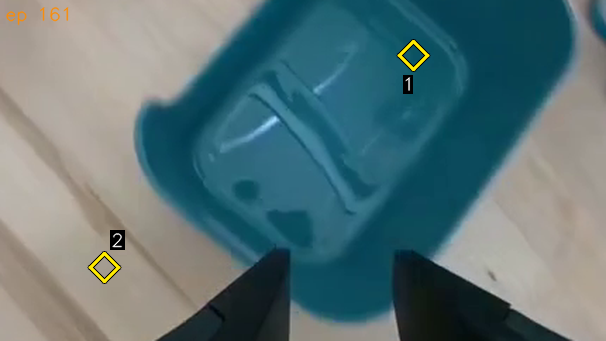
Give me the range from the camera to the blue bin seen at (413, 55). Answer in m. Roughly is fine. 0.30m.
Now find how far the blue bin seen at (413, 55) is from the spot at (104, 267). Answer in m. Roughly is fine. 0.23m.
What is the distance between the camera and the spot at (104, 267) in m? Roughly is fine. 0.26m.
